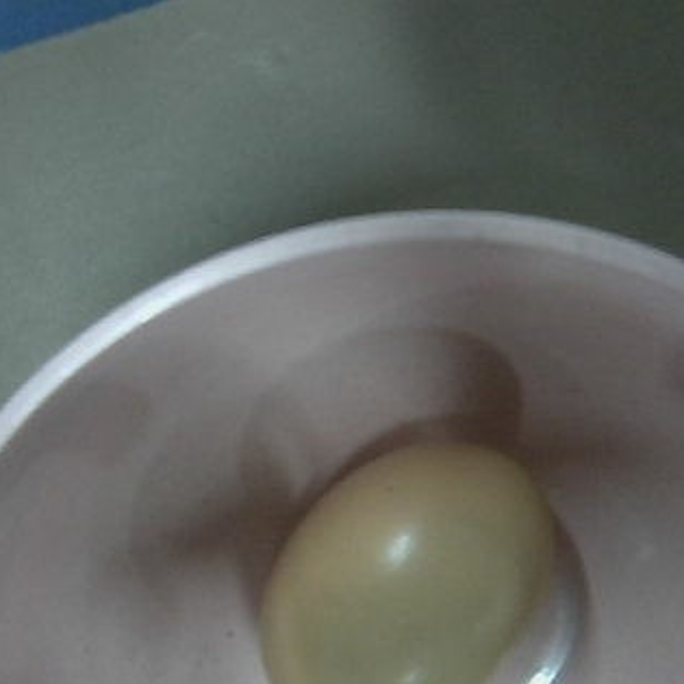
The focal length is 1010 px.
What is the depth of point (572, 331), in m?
0.15
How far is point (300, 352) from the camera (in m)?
0.16
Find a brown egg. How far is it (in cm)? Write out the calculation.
Pixel: (407, 587)
Endpoints: (308, 514), (501, 659)
Size in the image = √((501 − 308)² + (659 − 514)²) = 241 px
Actual size ≈ 4.1 cm
Depth = focal length × actual size / size in the image = 1010 × 4.1 / 241 = 17.2 cm
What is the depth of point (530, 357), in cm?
16.8
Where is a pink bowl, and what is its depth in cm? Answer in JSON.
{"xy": [40, 496], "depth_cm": 14.3}
